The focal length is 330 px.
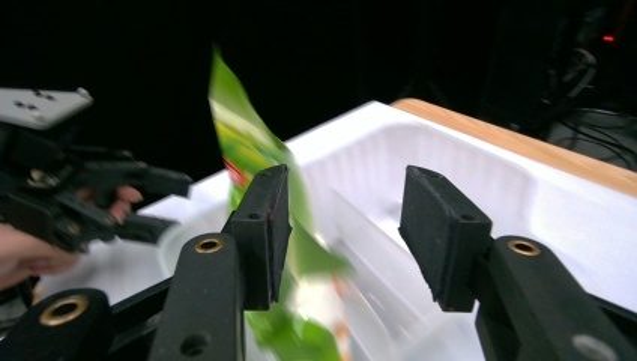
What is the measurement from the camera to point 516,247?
69 millimetres

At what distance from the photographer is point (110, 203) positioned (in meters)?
0.292

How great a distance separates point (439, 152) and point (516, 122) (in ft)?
4.977

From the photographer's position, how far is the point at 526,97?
1.460 m

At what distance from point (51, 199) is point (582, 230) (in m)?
0.417

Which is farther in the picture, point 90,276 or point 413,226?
point 90,276

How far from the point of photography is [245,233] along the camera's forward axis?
0.074 metres

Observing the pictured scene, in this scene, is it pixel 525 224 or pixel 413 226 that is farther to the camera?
pixel 525 224

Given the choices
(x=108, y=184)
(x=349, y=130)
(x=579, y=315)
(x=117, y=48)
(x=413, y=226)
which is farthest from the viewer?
(x=117, y=48)

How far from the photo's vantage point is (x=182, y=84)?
2.754 ft

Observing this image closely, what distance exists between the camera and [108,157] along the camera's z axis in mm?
290

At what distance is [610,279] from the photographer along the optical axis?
23.9 cm

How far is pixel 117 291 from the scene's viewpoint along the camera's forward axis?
302 millimetres

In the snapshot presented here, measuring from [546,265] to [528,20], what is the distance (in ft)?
5.234

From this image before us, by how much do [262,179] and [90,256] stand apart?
34.5 centimetres

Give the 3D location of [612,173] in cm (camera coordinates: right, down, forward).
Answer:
(30.0, -0.7, 33.0)

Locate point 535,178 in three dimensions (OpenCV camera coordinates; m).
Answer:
(0.222, -0.002, 0.330)
